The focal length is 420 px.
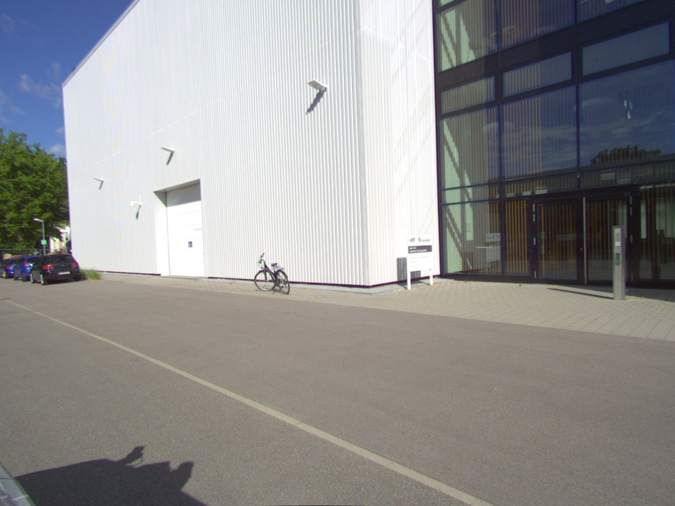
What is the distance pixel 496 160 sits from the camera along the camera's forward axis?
42.9 feet

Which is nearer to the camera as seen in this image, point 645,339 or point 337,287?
point 645,339

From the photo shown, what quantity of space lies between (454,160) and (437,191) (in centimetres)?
112

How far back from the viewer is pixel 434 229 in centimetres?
1435

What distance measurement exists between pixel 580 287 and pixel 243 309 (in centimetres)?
861

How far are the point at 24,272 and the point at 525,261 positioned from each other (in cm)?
2612

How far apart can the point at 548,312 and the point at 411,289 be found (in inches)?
171

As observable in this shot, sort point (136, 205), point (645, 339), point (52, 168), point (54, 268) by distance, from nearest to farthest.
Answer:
point (645, 339), point (54, 268), point (136, 205), point (52, 168)

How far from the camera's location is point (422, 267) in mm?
12276

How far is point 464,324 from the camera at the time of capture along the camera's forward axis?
730 cm

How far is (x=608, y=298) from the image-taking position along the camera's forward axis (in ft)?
30.5

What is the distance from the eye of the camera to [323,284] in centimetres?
1329

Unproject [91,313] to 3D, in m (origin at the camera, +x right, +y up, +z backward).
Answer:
(-6.44, -1.56, -10.78)

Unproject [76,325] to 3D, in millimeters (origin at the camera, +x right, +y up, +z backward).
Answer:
(-5833, -1574, -9161)

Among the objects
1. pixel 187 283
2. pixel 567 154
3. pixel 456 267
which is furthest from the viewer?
pixel 187 283

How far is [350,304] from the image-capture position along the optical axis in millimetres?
9819

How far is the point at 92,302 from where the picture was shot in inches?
516

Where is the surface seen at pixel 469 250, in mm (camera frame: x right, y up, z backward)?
(4954, 97, -16058)

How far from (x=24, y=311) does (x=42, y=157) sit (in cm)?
4453

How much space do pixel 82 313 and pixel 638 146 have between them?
48.7 feet

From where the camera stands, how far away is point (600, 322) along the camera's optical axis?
684 centimetres

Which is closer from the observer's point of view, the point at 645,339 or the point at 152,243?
the point at 645,339

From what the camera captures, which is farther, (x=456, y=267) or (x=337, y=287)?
(x=456, y=267)
